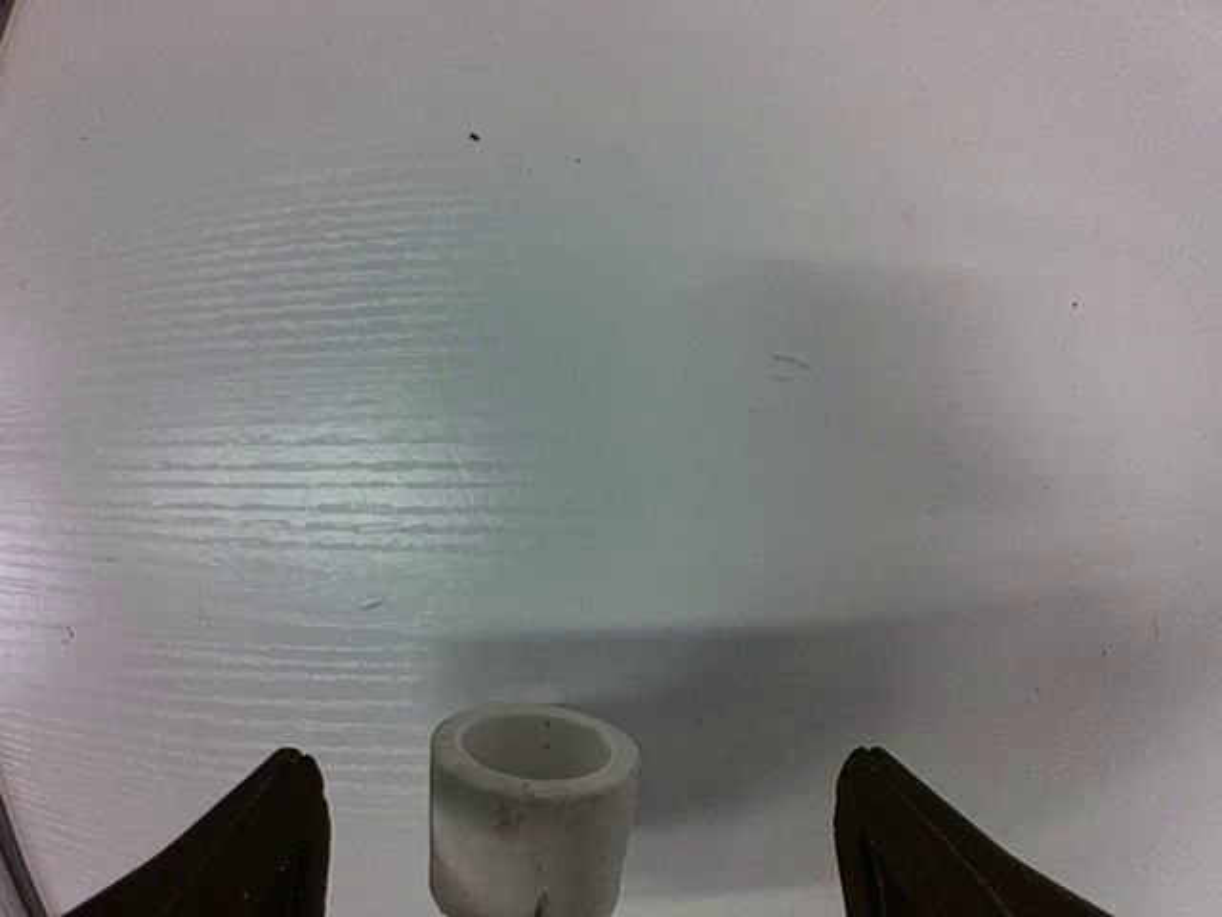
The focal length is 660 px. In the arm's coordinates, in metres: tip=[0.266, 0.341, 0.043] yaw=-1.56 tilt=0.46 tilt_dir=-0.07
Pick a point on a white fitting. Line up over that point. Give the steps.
White fitting: pixel (531, 793)
Spot straight below the gripper: (611, 788)
Error right in the image ≈ -0.012 m
Error up in the image ≈ 0.002 m
Image right, in the arm's axes = (cos(yaw), sin(yaw)) = (cos(-1.56), sin(-1.56)) = (0.011, -1.000)
Image up, in the arm's axes = (-sin(yaw), cos(yaw)) = (1.000, 0.011)
Move = error right × image right + error up × image up = -0.012 × (0.011, -1.000) + 0.002 × (1.000, 0.011) = (0.002, 0.012) m
Target = tip + move = (0.266, 0.341) + (0.002, 0.012) = (0.268, 0.353) m
Length of the move = √(0.002² + 0.012²) = 0.012 m
Lined up before moving (within 0.02 m)? 0.012 < 0.02, so yes
